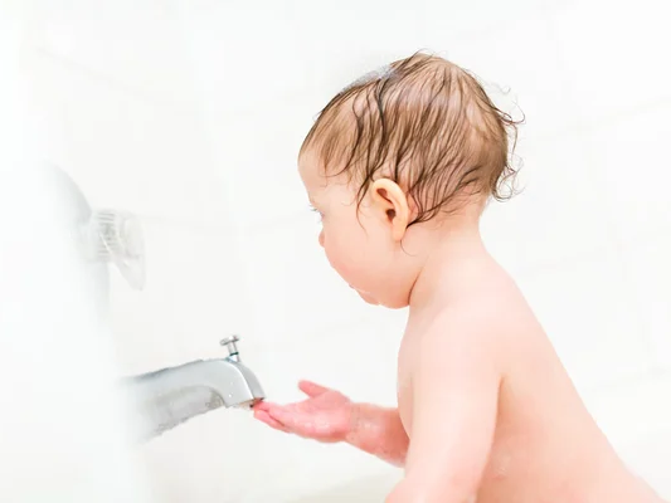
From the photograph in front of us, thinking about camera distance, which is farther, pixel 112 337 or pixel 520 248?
pixel 520 248

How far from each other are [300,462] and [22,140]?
788mm

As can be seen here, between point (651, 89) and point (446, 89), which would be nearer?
point (446, 89)

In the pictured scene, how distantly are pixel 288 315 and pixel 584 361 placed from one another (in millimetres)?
481

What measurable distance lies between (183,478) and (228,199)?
61 centimetres

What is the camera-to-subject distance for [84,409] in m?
0.77

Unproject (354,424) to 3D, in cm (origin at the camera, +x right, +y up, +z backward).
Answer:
(2, -18, -93)

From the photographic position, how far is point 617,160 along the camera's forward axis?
139 cm

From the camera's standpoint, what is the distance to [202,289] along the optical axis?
1.31 meters

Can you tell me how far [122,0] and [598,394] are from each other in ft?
3.01

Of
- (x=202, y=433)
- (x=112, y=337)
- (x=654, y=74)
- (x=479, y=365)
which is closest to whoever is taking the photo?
(x=479, y=365)

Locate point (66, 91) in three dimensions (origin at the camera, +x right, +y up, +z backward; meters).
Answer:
(-0.31, 0.18, -1.02)

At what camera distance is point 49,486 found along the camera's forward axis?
699 millimetres

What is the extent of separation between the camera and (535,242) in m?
1.42

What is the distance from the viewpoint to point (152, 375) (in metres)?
0.81

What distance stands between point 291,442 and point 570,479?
727 millimetres

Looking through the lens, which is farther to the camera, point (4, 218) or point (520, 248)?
point (520, 248)

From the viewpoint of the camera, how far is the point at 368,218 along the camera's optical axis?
30.9 inches

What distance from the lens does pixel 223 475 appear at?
118cm

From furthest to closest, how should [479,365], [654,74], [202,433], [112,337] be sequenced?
[654,74] > [202,433] > [112,337] > [479,365]

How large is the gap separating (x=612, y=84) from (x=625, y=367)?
0.44 meters

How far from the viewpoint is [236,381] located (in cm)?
80

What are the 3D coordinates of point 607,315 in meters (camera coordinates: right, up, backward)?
(0.42, -0.10, -1.40)
